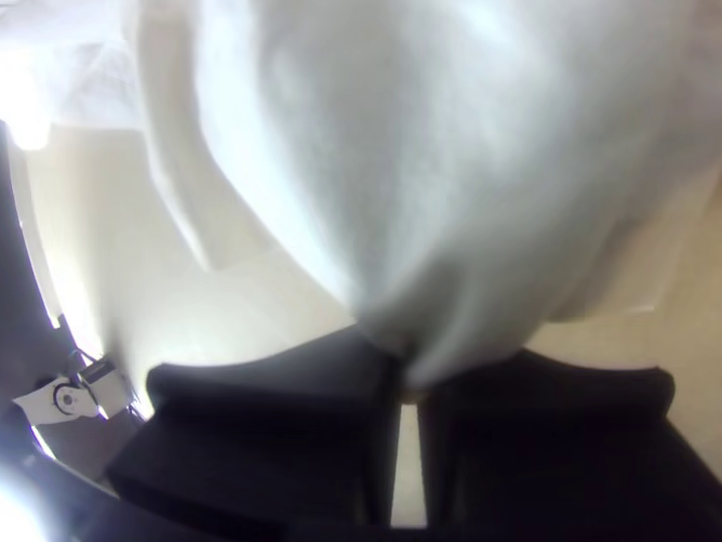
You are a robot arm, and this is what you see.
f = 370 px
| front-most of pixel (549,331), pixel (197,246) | Pixel (549,331). |
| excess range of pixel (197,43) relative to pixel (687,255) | 0.052 m. |
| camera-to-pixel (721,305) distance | 0.087 m. |
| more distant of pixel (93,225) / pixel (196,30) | Pixel (93,225). |
